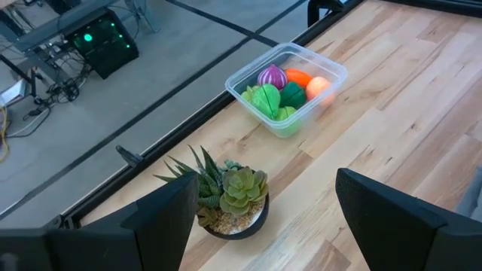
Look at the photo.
How far must the arm move sideways so the gripper is aligned with the tupperware?
=> 6.8 centimeters right
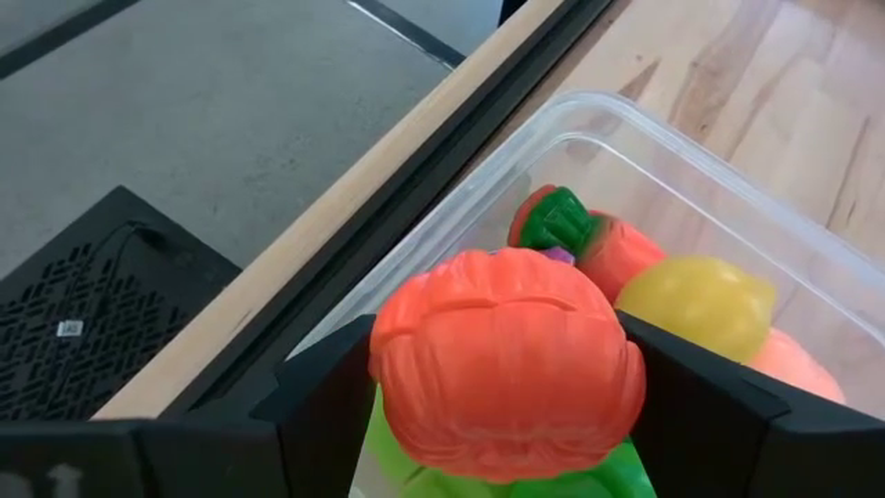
How far must the arm move sideways so the gripper is aligned with the tub at (664, 132)?
=> 7.0 centimeters right
